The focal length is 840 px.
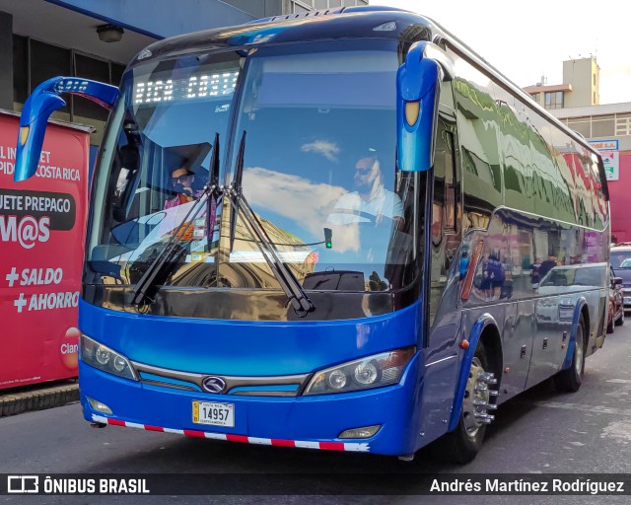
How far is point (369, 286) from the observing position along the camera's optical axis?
4871 millimetres

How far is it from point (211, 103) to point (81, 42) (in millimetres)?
11234

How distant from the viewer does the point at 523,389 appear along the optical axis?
7.82 metres

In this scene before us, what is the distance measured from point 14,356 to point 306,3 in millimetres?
15169

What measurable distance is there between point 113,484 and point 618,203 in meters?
54.0

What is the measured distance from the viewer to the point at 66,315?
8.85 m

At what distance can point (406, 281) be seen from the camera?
492 centimetres

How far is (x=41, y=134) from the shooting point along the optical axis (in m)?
5.90

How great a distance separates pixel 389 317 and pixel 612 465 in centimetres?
275

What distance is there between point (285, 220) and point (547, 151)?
15.6ft

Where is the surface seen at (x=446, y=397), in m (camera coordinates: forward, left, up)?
(5.55, -0.86, -0.96)

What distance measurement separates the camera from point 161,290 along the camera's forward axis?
525 cm

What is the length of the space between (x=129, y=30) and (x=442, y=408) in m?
11.6

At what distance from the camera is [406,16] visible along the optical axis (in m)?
5.45

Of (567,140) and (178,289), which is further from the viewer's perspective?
(567,140)

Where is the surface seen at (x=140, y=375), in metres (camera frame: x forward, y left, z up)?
(5.25, 1.09, -0.77)

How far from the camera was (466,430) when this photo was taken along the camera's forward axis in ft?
20.2

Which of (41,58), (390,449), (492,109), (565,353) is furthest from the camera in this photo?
(41,58)

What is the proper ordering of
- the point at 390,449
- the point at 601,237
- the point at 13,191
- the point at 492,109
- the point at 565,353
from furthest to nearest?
the point at 601,237 > the point at 565,353 > the point at 13,191 > the point at 492,109 > the point at 390,449

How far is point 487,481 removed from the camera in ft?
19.2

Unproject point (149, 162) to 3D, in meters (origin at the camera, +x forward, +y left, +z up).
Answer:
(5.60, 1.11, 0.60)

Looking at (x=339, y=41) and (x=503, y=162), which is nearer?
(x=339, y=41)
